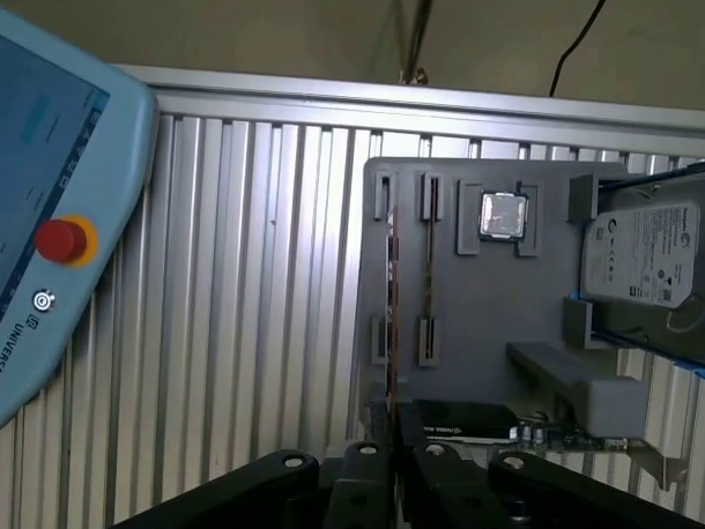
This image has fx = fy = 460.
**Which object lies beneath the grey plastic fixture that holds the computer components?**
The ridged metal table.

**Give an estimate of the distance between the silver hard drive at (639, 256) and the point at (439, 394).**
Around 17.4 cm.

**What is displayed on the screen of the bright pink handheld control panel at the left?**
The control panel is light blue, not pink.

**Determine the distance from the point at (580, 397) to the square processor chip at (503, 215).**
Approximately 15.3 cm.

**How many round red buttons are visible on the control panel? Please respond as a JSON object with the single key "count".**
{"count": 1}

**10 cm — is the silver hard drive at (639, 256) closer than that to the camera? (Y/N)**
N

